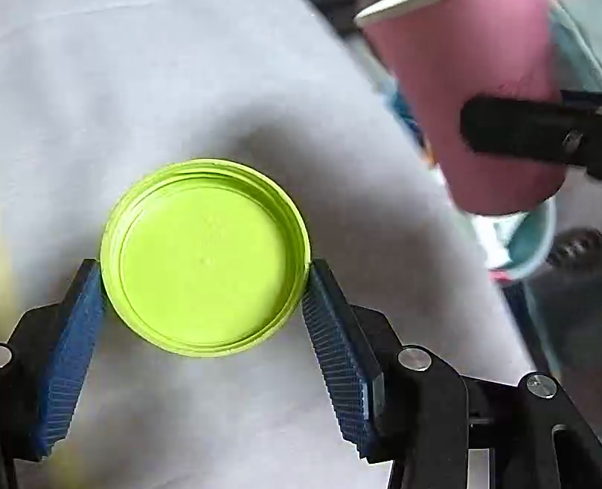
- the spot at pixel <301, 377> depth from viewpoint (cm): 20.8
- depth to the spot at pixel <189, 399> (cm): 18.4
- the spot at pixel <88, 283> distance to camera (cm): 9.9
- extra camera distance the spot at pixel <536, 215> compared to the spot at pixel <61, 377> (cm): 37.3
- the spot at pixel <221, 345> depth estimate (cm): 11.5
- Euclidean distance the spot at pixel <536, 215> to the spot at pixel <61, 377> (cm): 48.0
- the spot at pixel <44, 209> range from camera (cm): 18.4
